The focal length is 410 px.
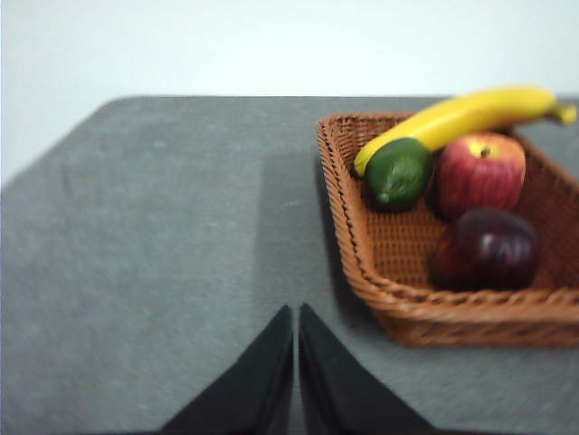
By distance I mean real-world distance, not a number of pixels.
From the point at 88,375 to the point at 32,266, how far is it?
126 millimetres

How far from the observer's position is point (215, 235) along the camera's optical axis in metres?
0.357

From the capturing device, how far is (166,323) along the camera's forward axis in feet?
0.891

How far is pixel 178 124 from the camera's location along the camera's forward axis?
585 millimetres

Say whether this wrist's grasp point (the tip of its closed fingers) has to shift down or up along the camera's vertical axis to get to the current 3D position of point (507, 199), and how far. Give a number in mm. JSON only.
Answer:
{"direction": "up", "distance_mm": 44}

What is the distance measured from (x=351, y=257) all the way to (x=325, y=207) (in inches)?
6.68

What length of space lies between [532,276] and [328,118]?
254mm

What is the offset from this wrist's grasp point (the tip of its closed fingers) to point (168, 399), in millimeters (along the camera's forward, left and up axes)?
(103, 71, -70)

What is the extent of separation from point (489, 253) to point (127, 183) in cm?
35.1

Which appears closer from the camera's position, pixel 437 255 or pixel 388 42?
pixel 437 255

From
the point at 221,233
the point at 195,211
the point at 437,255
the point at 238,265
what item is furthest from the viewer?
the point at 195,211

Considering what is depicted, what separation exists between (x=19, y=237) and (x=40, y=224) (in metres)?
0.022

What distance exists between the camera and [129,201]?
1.317 ft

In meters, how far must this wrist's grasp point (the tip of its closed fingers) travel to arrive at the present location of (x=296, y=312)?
0.163

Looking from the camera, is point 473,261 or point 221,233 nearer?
point 473,261

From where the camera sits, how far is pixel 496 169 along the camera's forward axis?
31.5cm

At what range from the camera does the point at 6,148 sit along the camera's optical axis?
714mm

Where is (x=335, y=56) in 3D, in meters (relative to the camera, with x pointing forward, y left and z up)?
(0.676, -0.064, 0.265)

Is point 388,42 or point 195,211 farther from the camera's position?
point 388,42

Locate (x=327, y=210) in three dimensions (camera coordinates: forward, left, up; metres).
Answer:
(0.394, -0.030, 0.007)

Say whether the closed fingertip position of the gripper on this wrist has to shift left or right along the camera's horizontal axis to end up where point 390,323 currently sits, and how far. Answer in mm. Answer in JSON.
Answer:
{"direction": "right", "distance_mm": 55}

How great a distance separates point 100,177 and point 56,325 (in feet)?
0.705

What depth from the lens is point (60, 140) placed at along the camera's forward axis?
527 millimetres

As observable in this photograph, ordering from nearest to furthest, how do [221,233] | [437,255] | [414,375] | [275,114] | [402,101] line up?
1. [414,375]
2. [437,255]
3. [221,233]
4. [275,114]
5. [402,101]

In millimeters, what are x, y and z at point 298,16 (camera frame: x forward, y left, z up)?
(638, -4, 311)

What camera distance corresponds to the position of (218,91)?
2.283 ft

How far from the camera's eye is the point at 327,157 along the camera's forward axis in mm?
353
